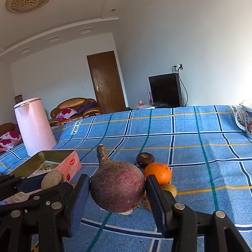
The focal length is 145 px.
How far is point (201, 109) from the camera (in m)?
0.416
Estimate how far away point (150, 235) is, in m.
0.150
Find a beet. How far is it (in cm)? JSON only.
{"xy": [117, 186], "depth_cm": 10.2}
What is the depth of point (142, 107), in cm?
238.2
